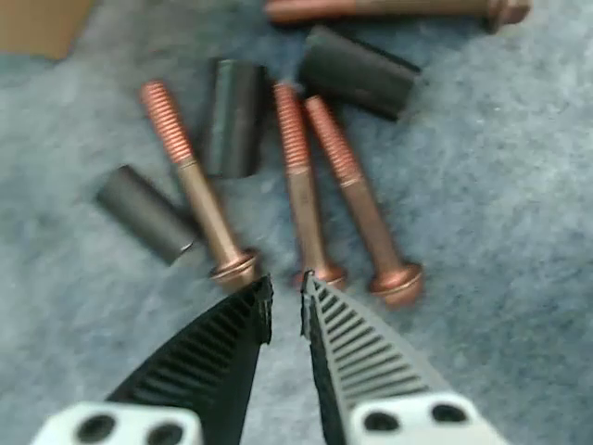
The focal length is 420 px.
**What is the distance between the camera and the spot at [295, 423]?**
approximately 17.5 cm

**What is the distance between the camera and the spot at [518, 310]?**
approximately 15.6 cm

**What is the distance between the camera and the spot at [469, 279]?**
approximately 15.4 cm

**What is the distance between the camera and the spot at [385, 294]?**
approximately 14.7 cm

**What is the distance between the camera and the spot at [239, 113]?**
approximately 13.2 cm

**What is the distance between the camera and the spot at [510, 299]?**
approximately 15.5 cm

